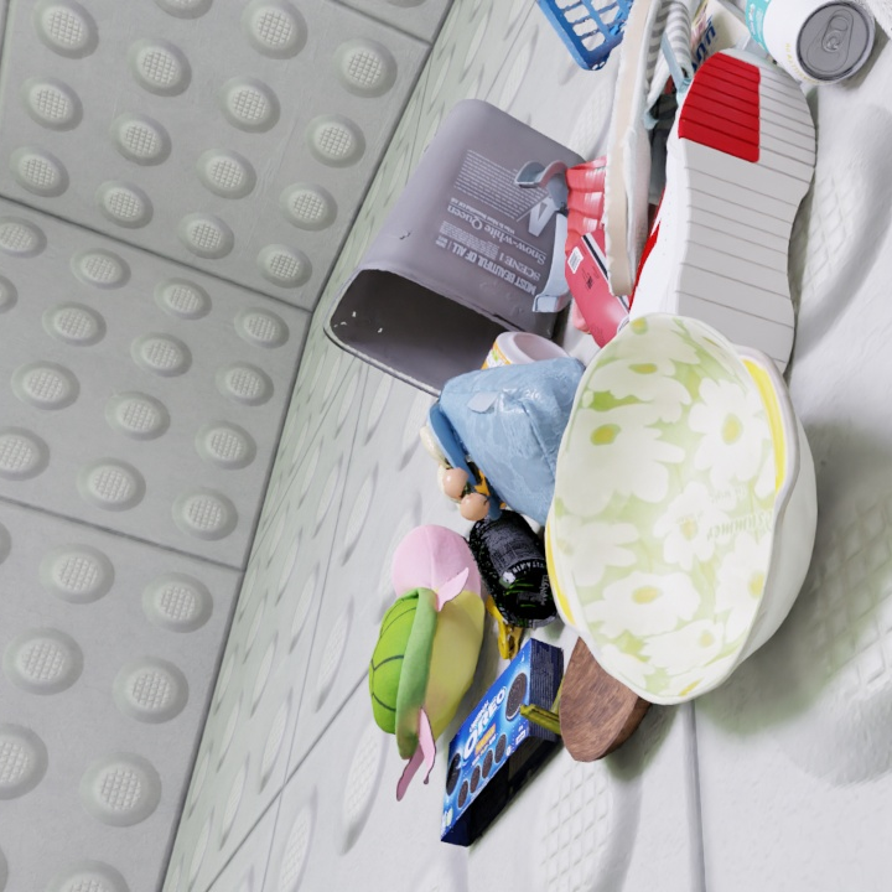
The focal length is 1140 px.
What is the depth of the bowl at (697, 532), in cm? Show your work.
Opposite edges: (680, 315), (680, 703)
Real size across the view ≈ 19.2 cm
Size in pixels = 703 - 315 = 388 px
Depth = focal length × real size / size in pixels = 1140 × 19.2 / 388 = 56.4 cm
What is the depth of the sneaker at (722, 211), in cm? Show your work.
Opposite edges: (771, 64), (714, 328)
Real size across the view ≈ 16.3 cm
Size in pixels = √((771 - 714)² + (328 - 64)²) = 270 px
Depth = focal length × real size / size in pixels = 1140 × 16.3 / 270 = 68.8 cm
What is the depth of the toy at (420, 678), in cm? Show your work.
Opposite edges: (453, 530), (397, 799)
Real size across the view ≈ 22.2 cm
Size in pixels = √((453 - 397)² + (799 - 530)²) = 275 px
Depth = focal length × real size / size in pixels = 1140 × 22.2 / 275 = 92.0 cm
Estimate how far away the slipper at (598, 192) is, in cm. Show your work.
Opposite edges: (646, 85), (595, 342)
Real size across the view ≈ 21.2 cm
Size in pixels = √((646 - 595)² + (342 - 85)²) = 262 px
Depth = focal length × real size / size in pixels = 1140 × 21.2 / 262 = 92.2 cm
